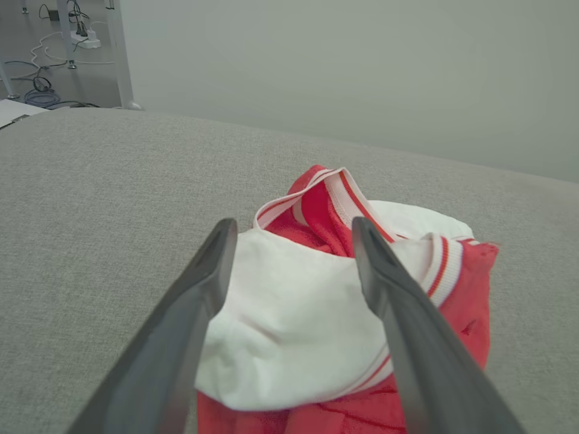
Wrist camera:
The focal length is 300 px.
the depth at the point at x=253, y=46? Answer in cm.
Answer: 54 cm.
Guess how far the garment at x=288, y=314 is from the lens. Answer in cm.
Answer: 15 cm.
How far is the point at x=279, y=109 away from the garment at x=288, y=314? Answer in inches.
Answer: 22 in.
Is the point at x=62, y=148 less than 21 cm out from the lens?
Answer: No.
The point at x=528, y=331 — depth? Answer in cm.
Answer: 23 cm.
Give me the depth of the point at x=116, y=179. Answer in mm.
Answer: 271 mm.
